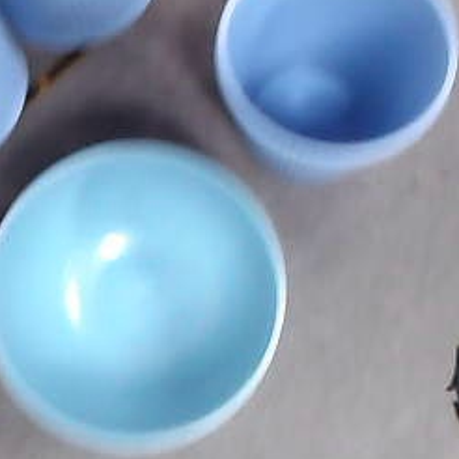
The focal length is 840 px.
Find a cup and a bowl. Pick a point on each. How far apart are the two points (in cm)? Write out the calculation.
Cup: at (338, 43), depth: about 37.2 cm
Bowl: at (135, 277), depth: about 38.3 cm
Gap across the image: about 13.7 cm
Depth gap = 38.3 - 37.2 = 1.1 cm
Total distance = sqrt(gap across the image^2 + depth gap^2) = sqrt(13.7^2 + 1.1^2) = 13.7 cm
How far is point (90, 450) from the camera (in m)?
0.376
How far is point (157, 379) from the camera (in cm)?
36.4
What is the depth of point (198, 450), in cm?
37.2
